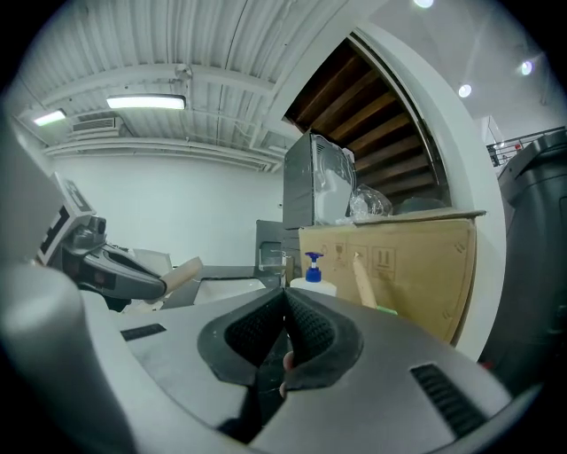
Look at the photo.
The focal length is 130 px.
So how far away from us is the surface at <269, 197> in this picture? 282.5 centimetres
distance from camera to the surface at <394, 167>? 132.5 centimetres
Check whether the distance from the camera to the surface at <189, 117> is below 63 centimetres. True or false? False
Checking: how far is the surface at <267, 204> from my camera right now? 279.4 centimetres
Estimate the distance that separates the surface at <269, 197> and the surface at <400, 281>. 276.6 centimetres
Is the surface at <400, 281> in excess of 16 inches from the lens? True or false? False
